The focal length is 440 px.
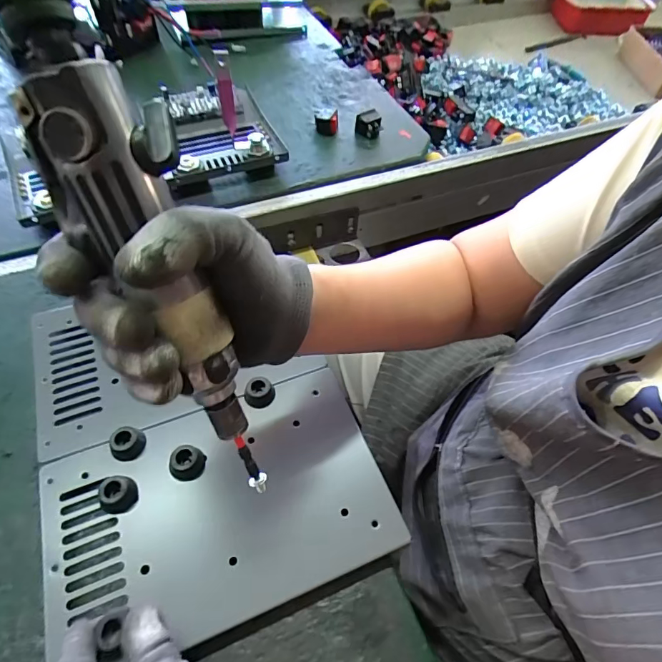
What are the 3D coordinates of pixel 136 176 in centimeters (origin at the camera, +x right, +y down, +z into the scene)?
(-7.8, -6.2, 17.7)

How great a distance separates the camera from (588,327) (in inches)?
9.72

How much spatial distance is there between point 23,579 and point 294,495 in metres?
0.186

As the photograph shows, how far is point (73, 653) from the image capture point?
0.770ft

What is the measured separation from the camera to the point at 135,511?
30.7 cm

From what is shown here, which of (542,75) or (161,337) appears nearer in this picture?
(161,337)

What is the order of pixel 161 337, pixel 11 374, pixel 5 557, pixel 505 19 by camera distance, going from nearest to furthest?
pixel 161 337 < pixel 5 557 < pixel 11 374 < pixel 505 19

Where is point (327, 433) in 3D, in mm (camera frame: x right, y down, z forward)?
(-3, 80, 346)

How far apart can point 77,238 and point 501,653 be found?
1.274ft

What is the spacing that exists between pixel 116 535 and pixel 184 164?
40.3 cm

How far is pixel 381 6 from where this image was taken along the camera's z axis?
1.001 m

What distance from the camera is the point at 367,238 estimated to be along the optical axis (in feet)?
2.094

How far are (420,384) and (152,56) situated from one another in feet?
2.237

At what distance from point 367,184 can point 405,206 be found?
81 mm

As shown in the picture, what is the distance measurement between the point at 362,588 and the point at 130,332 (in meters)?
0.230

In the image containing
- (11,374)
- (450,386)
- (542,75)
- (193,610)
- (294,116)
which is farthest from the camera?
(542,75)

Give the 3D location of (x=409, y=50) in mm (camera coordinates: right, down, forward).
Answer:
(163, -578, 908)

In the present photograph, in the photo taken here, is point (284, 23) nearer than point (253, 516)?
No

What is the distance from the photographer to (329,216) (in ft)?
1.847

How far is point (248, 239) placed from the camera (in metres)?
0.202

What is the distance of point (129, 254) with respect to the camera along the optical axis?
0.168 meters

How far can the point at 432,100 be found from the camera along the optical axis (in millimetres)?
782

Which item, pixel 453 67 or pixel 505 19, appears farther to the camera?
pixel 505 19
